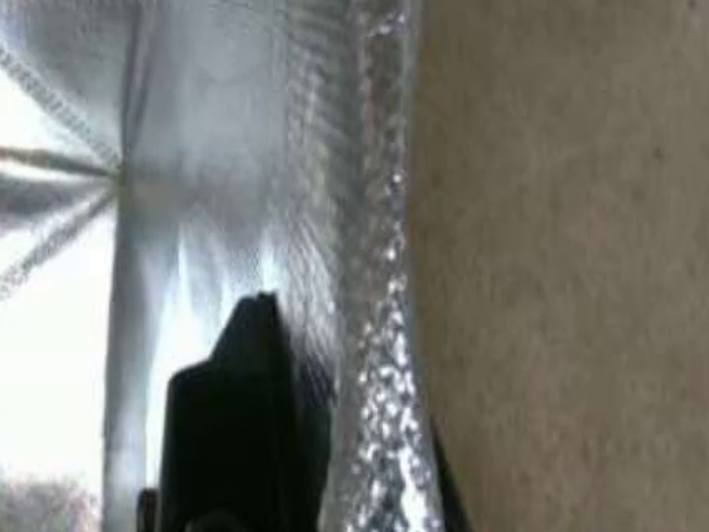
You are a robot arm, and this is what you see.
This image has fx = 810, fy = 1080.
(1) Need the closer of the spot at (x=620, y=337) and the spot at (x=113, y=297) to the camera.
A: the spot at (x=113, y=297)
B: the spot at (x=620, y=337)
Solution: A
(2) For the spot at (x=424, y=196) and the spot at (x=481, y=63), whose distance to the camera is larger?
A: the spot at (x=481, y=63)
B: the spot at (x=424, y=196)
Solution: A
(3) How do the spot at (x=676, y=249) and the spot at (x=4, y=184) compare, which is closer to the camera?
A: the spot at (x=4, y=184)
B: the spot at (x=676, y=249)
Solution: A
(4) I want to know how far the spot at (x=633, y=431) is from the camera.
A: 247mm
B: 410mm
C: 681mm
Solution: B
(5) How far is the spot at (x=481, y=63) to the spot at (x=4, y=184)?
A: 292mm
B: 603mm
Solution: A
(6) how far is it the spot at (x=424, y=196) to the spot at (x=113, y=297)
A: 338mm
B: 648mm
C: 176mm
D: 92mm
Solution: C
